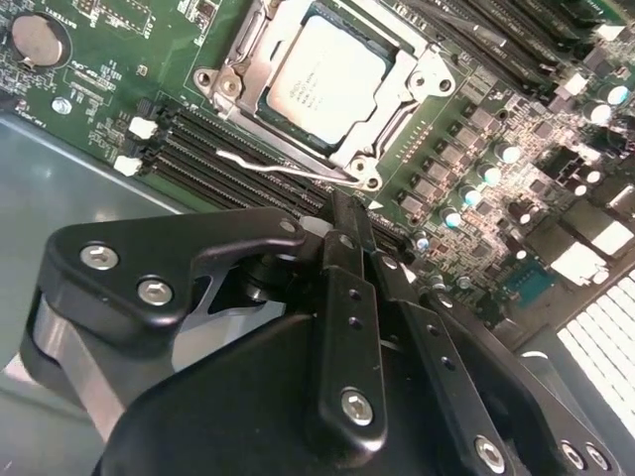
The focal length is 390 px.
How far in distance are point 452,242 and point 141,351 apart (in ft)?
0.620

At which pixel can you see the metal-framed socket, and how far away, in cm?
(383, 135), 18.9 cm

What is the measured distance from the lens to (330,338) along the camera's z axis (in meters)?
0.075

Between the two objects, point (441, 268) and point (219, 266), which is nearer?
point (219, 266)

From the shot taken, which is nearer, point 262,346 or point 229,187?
point 262,346

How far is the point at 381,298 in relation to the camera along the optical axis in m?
0.108

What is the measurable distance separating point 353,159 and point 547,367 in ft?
0.468

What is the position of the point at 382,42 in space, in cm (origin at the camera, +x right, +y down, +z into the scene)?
(2.9, -8.5, 17.0)

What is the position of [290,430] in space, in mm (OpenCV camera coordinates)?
(-4, 31, 62)

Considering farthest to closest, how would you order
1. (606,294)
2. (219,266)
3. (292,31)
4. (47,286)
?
(606,294) → (292,31) → (219,266) → (47,286)

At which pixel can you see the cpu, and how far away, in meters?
(324, 76), 0.173 meters

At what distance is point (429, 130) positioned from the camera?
0.629 feet

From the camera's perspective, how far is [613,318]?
7.18 inches

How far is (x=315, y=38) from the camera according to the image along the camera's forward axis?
0.165m

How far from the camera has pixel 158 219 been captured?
0.287ft

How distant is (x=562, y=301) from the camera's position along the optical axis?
20.9 cm

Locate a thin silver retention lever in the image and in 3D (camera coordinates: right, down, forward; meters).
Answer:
(289, 171), at (-0.014, -0.033, 0.200)

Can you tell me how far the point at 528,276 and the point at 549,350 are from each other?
0.141ft

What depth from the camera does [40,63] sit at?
0.173 m

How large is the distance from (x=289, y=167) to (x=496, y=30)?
0.111m
